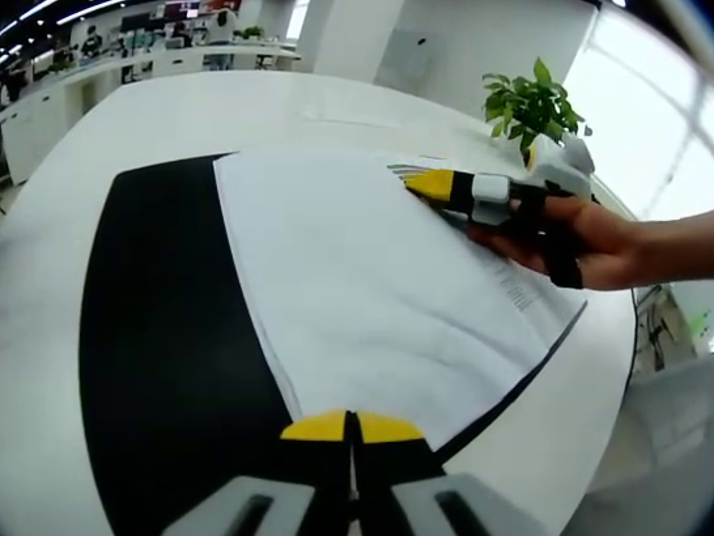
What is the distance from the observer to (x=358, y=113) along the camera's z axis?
0.503 m

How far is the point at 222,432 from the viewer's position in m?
0.096

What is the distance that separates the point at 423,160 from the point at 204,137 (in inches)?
11.58

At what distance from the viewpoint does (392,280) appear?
0.185 m

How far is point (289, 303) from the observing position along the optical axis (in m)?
0.152

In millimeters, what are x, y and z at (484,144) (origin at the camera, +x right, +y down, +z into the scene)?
(395, -388, 731)

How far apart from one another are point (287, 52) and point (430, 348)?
2.562 m

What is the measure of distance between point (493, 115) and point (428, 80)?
2424 millimetres

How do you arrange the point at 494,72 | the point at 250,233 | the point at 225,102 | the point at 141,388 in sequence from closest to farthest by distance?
the point at 141,388, the point at 250,233, the point at 225,102, the point at 494,72

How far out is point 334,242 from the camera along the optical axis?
0.196 meters

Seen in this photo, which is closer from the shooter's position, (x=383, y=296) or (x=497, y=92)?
(x=383, y=296)

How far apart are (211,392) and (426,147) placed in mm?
489

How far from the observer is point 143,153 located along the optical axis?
8.88 inches

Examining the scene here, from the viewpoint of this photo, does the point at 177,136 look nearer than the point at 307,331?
No

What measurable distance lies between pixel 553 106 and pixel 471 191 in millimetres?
818

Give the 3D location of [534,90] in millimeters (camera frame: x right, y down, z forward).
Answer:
(575, -584, 616)

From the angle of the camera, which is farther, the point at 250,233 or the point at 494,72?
the point at 494,72

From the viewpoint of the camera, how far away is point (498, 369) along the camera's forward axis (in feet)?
0.509

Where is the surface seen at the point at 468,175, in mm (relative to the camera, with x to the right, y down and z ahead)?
(97, -81, 216)

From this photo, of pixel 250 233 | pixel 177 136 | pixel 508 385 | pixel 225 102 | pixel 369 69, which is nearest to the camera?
pixel 508 385

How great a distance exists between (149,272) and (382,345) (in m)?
0.150

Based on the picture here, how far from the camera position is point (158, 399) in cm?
9.4

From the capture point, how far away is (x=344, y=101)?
560mm
